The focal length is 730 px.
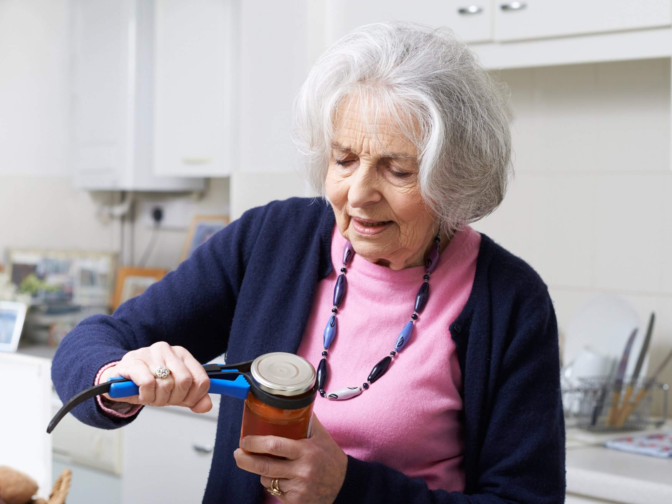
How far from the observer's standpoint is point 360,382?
3.21 ft

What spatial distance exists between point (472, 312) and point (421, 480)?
0.23 meters

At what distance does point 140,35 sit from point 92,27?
0.22 metres

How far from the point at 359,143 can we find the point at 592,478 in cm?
101

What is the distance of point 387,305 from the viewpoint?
1.03m

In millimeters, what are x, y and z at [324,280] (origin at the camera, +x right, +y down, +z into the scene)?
(-16, 41, 1064)

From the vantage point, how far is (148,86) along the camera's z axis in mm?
2837

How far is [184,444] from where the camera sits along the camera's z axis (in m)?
2.17

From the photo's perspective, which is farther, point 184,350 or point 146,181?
point 146,181

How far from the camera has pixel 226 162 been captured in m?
2.56

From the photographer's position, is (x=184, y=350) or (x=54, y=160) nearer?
(x=184, y=350)

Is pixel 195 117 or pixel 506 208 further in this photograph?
pixel 195 117

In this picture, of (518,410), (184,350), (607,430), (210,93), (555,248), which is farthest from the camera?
(210,93)

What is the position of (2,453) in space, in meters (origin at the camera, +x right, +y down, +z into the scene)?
(-0.88, 0.53, 1.92)

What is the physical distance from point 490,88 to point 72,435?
203 cm

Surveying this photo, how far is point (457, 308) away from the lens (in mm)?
1012

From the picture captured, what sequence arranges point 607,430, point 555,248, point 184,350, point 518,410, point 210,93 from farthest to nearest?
point 210,93
point 555,248
point 607,430
point 518,410
point 184,350

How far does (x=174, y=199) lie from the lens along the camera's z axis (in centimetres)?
306

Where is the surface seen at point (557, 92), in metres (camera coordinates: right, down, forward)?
(0.64, -0.46, 2.09)

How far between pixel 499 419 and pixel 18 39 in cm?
275

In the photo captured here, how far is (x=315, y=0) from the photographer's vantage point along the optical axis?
225 centimetres

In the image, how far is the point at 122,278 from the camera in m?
2.94

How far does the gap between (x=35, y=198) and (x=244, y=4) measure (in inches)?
51.1
